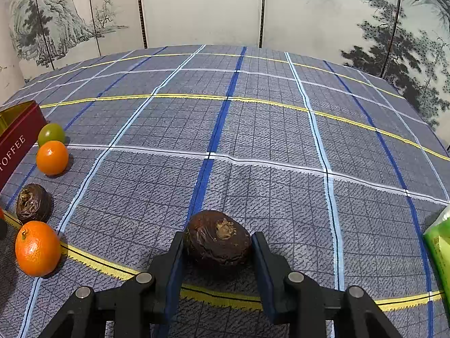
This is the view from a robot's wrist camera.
For my lab report, what is the width of the dark brown wrinkled fruit seen at column 218, row 243?
37 mm
I want to know how far the dark brown wrinkled fruit seen at column 218, row 243 is from the camera.
101 mm
